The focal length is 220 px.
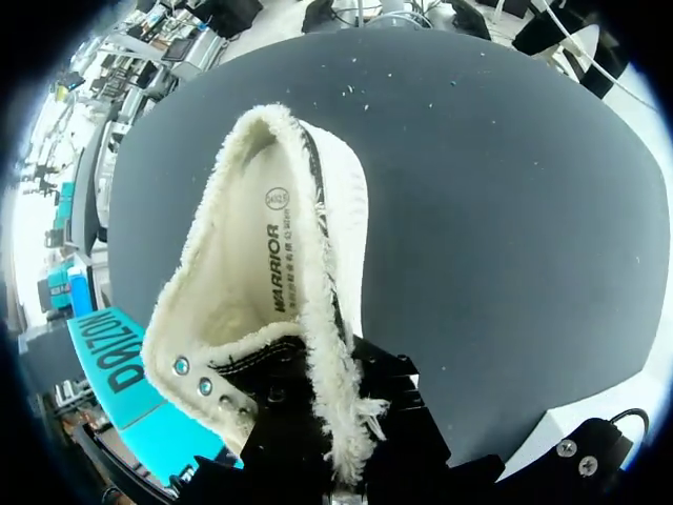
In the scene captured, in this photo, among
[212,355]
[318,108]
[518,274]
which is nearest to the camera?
[212,355]

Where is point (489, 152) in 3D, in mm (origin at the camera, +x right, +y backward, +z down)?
(107, -123, -78)

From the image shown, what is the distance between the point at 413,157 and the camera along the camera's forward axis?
0.453ft

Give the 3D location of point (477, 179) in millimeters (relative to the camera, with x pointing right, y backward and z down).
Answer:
(95, -129, -56)

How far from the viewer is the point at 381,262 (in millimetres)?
152

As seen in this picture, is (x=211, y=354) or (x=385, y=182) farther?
(x=385, y=182)

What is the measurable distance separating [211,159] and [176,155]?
8.1cm

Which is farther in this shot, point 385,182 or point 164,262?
point 164,262

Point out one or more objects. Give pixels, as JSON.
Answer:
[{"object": "insole", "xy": [274, 264]}, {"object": "fleecy collar", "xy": [334, 404]}]

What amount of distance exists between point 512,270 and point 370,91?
17.5 centimetres

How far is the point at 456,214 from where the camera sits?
0.136m

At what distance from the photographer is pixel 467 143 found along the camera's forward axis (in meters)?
0.127

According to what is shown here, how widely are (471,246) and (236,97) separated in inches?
10.22

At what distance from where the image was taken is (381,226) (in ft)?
0.489

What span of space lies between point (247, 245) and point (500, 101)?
216 millimetres

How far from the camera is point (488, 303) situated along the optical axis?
0.446 ft

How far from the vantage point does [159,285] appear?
0.726ft

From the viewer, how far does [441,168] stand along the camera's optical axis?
13.5cm
